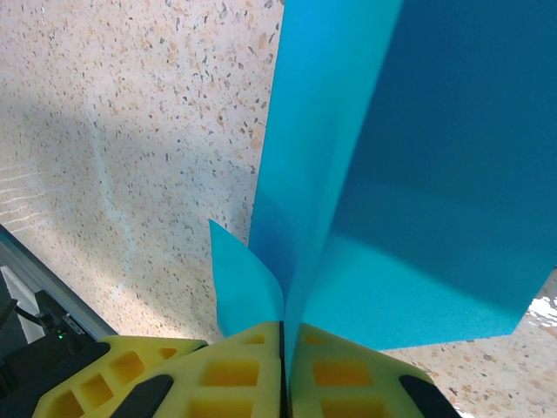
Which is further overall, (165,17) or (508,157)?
(165,17)

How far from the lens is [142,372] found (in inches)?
5.46

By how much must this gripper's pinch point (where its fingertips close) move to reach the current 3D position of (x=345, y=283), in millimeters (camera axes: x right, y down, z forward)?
(22, -10, 27)

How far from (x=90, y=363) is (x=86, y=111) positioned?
0.518 ft

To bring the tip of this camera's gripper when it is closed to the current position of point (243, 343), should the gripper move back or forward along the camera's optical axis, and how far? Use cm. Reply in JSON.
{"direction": "back", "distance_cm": 1.8}

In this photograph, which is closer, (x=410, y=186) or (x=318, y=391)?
(x=318, y=391)

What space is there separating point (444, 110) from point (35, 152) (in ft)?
1.10

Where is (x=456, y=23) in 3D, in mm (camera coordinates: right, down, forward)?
(41, -44, 78)

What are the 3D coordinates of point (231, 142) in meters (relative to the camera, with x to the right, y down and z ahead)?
(-0.020, -0.029, 0.143)

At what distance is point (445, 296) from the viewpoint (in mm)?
102

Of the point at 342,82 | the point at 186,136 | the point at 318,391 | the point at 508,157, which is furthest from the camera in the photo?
the point at 186,136

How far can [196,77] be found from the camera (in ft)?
0.47

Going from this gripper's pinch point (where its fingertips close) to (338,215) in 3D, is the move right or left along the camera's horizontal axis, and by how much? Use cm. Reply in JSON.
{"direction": "right", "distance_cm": 1.8}

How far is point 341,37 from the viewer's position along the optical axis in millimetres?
98

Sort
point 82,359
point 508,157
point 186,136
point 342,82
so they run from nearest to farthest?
point 508,157 < point 342,82 < point 82,359 < point 186,136

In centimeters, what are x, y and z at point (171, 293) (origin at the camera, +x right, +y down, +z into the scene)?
(-7.1, 5.3, 22.1)

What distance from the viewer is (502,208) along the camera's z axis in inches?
3.29

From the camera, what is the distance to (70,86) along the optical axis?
218 mm

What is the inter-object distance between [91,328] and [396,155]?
15.21 inches

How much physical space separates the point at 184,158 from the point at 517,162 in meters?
0.14

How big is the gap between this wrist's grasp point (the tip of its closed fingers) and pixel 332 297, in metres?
0.04

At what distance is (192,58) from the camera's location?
0.464ft

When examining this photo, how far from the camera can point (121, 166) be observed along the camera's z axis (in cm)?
20.8

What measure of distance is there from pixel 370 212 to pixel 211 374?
0.214 ft

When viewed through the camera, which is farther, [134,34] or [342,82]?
[134,34]

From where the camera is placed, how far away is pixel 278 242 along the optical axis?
5.46 inches

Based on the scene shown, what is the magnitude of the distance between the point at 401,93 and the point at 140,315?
249 mm
